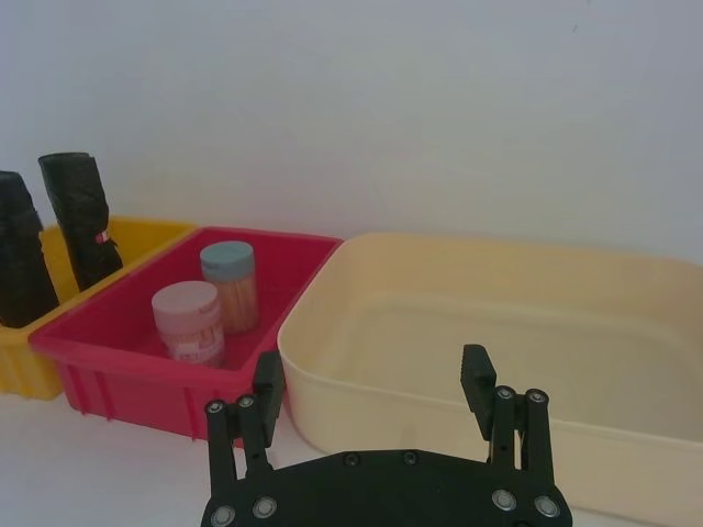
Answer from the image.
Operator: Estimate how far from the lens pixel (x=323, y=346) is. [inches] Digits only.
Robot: 15.6
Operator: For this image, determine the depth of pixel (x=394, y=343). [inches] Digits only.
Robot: 16.6
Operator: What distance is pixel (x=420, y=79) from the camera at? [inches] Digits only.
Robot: 17.7
